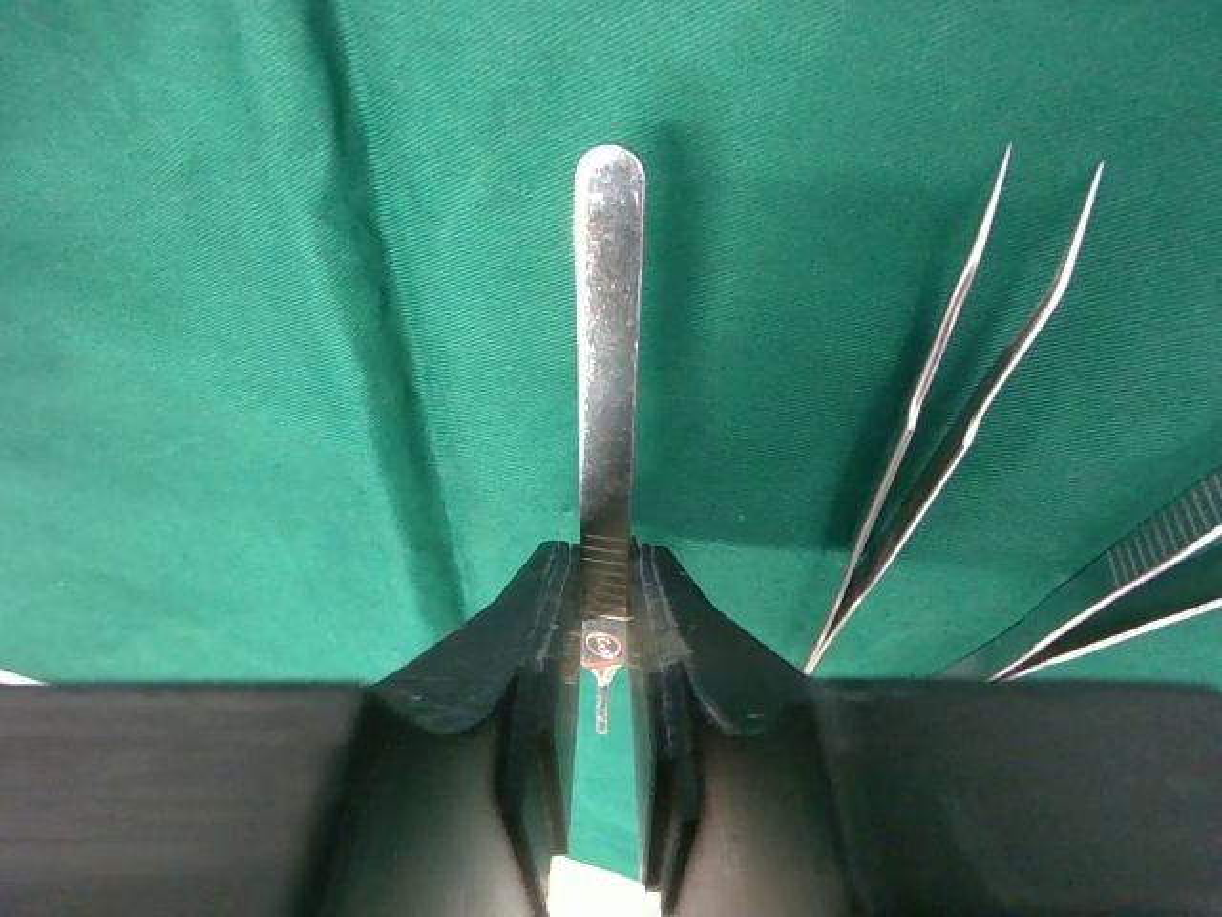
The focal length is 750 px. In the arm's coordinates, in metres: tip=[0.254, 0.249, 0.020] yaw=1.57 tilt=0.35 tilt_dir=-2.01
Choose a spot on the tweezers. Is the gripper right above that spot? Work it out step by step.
Tweezers: at (871, 554)
Spot straight below the gripper: (610, 510)
Offset right in the image ≈ 0.052 m
Offset up in the image ≈ 0.004 m
Image right, in the arm's axes = (cos(yaw), sin(yaw)) = (cos(1.57), sin(1.57)) = (0.001, 1.000)
Image up, in the arm's axes = (-sin(yaw), cos(yaw)) = (-1.000, 0.001)
Move = offset right · image right + offset up · image up = 0.052 · (0.001, 1.000) + 0.004 · (-1.000, 0.001) = (-0.004, 0.052) m
Target = tip + move = (0.254, 0.249) + (-0.004, 0.052) = (0.250, 0.301) m
Length of the move = √((-0.004)² + 0.052²) = 0.052 m
Lined up (within 0.02 m)? 0.052 ≥ 0.02, so no
